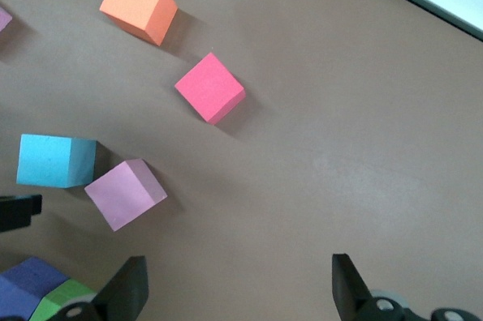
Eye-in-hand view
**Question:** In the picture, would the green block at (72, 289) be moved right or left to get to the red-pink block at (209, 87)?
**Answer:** right

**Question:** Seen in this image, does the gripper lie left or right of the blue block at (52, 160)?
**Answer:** right

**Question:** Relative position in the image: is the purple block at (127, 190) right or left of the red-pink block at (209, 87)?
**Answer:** left

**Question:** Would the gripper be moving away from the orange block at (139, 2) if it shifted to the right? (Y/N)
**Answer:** Y

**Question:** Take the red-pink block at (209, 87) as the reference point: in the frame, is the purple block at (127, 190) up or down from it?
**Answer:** down

